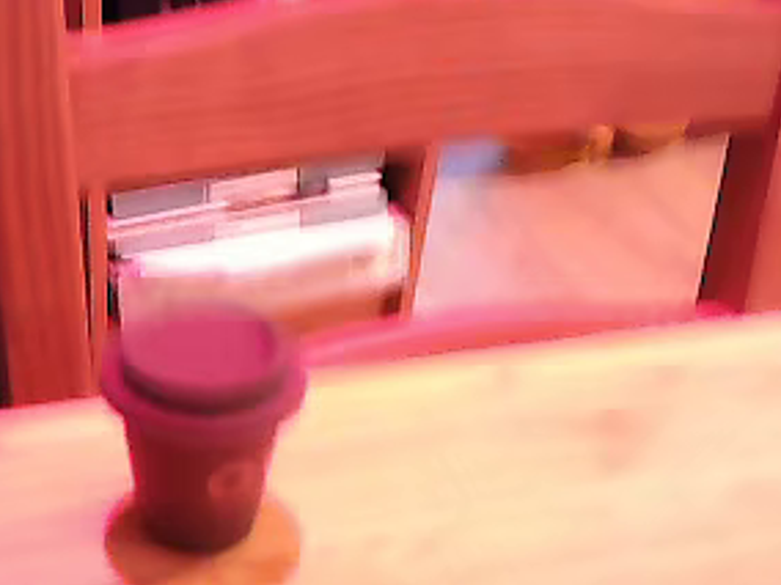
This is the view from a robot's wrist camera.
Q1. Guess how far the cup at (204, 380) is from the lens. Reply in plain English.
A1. The depth is 21.0 cm.

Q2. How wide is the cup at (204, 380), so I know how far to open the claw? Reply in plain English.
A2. Best guess: 3.2 cm.

